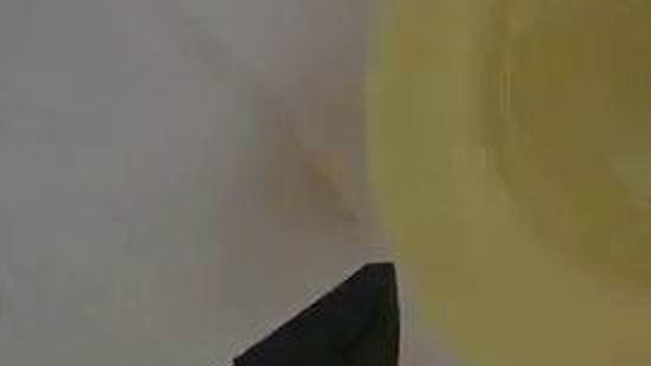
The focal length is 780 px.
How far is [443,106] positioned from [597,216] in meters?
0.04

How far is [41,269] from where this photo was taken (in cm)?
18.3

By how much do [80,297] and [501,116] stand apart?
100mm

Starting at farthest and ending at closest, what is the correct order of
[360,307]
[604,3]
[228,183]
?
[228,183], [604,3], [360,307]

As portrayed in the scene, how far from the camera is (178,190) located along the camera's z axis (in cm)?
17.4

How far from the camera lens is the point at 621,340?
0.535 feet

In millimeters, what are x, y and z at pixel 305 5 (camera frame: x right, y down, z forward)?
(-4, -36, 161)

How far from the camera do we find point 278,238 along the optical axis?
17.3cm

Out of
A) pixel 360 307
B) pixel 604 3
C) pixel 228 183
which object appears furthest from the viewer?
pixel 228 183

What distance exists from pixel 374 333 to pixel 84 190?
10.7 cm

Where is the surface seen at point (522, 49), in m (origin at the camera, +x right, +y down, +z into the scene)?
(0.040, -0.027, 0.154)

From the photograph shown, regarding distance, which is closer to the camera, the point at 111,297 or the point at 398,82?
the point at 398,82

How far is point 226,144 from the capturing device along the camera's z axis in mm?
170

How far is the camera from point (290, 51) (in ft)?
0.54

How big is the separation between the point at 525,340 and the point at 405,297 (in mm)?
28

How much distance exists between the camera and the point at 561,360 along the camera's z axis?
167mm

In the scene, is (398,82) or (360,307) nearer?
(360,307)

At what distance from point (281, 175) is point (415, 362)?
0.166ft

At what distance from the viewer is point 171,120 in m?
0.17

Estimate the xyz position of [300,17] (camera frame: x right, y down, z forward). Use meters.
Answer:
(-0.005, -0.034, 0.161)

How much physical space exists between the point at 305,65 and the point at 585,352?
0.09 m

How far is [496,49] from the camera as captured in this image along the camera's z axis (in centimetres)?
15.5

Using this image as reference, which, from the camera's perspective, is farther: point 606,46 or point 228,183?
point 228,183
